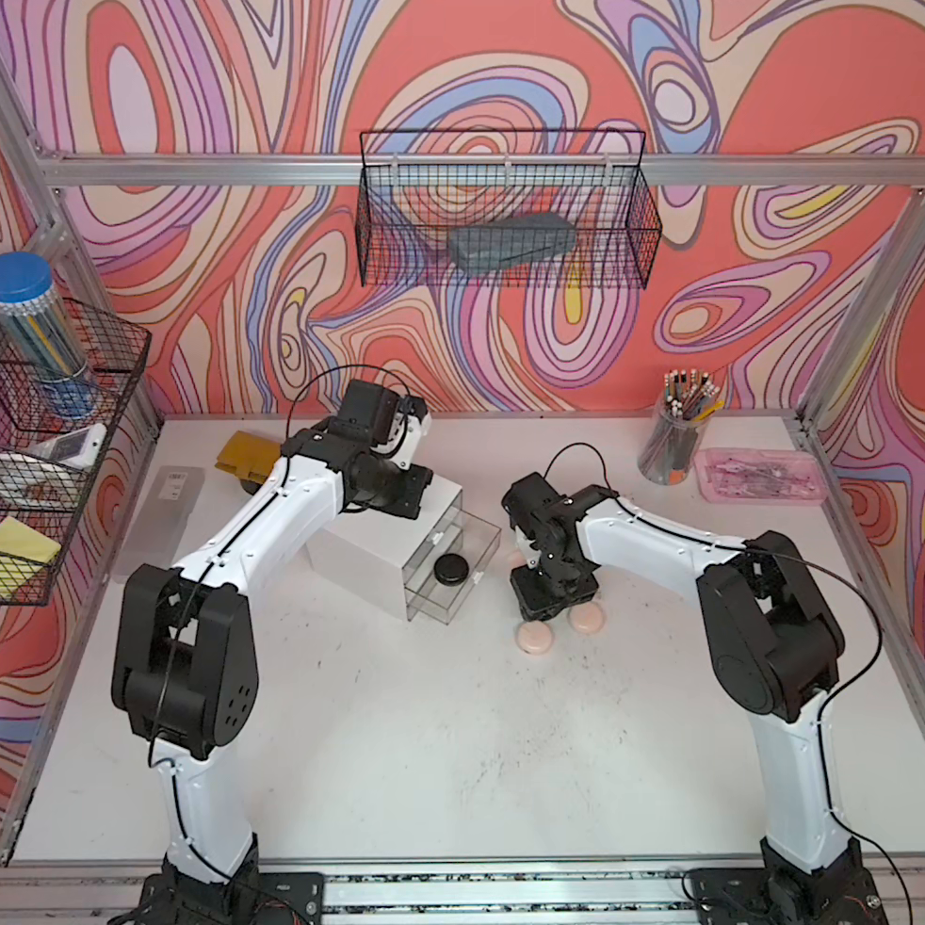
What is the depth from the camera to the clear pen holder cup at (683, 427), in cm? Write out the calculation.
Physical span ≈ 19.1 cm
Opposite edges: (668, 485), (698, 369)
Span in the image = √((698 - 668)² + (485 - 369)²) = 120 px
Focal length ≈ 690 px
Distance from the camera = focal length · physical span / span in the image = 690 · 19.1 / 120 = 109.8 cm
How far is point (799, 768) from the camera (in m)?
0.594
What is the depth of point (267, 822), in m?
0.832
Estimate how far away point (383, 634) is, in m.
0.968
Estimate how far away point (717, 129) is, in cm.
90.3
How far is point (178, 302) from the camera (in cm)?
108.7
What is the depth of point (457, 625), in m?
0.930
